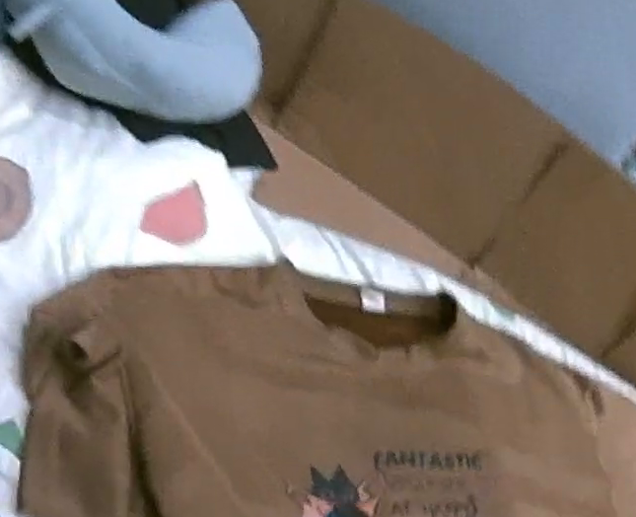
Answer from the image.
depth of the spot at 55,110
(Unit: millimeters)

approx. 632 mm

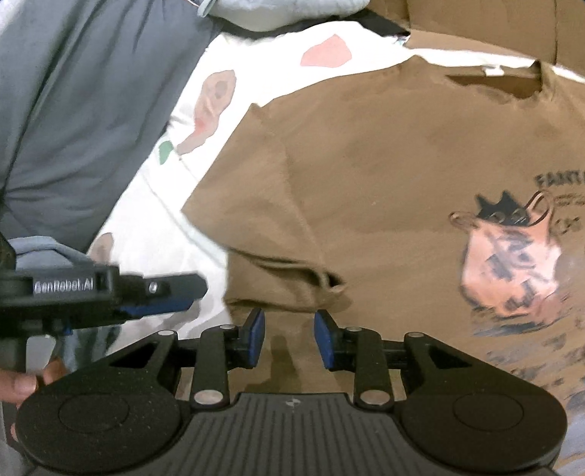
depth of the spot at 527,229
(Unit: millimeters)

approx. 152 mm

